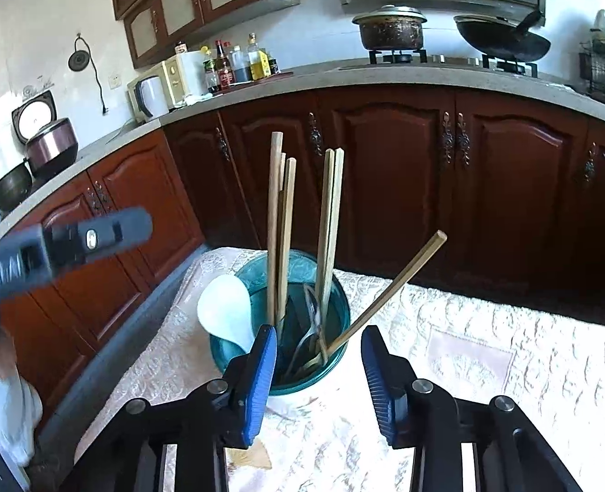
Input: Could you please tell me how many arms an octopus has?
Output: Eight arms
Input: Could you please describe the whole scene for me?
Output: This is a kitchen with dark reddish-brown wooden cabinets under a curved grey countertop, which holds cookware, bottles and a kettle. In front, a teal container holding chopsticks and spoons sits on a table with a pale patterned cover. A black gripper with blue-tipped fingers reaches in from the bottom of the view.
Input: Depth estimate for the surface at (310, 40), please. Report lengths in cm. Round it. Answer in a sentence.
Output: The estimated depth of the surface at (310, 40) from the camera is 108cm.
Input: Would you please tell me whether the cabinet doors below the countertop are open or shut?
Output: The cabinet doors below the countertop are shut.
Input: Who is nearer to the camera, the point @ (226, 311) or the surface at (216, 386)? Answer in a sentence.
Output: Between the point @ (226, 311) and the surface at (216, 386), the one closer to the camera is the surface at (216, 386).
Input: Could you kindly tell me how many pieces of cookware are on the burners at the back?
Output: There are two pieces of cookware on the burners.
